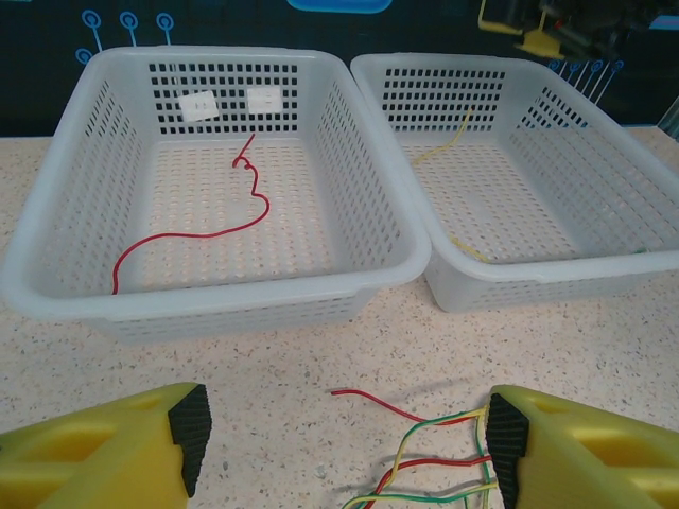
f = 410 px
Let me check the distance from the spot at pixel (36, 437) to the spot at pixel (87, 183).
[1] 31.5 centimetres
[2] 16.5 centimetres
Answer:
[1]
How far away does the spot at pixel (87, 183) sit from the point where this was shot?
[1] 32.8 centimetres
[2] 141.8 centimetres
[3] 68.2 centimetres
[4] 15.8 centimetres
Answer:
[1]
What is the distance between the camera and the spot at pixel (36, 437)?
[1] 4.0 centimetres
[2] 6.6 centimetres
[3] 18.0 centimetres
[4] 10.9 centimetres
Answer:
[2]
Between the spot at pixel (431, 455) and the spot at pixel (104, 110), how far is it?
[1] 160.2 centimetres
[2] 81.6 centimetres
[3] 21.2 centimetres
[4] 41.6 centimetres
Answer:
[4]
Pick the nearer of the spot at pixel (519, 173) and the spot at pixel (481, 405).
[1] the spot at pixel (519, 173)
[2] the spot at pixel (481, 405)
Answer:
[2]
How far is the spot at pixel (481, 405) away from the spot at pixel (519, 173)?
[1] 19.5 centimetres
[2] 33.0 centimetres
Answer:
[2]
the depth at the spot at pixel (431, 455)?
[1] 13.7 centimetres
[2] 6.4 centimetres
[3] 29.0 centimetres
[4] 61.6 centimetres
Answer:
[3]
